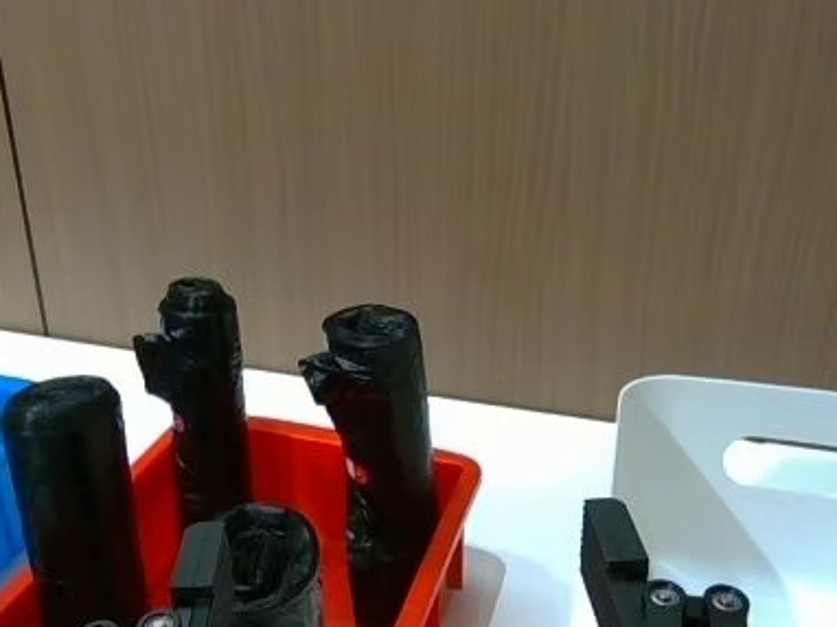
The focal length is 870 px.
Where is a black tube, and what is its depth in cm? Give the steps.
Pixel: (66, 441)
Edges: (29, 563), (139, 546)
Apparent size = √((139 − 29)² + (563 − 546)²) = 111 px
Real size ≈ 4.3 cm
Depth = focal length × real size ÷ apparent size = 870 × 4.3 ÷ 111 = 33.7 cm
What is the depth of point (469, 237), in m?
0.61
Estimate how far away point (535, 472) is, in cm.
56.9
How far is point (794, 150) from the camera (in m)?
0.53
